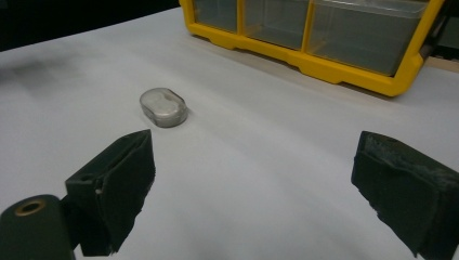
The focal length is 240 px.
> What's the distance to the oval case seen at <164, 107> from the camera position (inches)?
10.2
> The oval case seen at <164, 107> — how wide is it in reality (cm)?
4.3
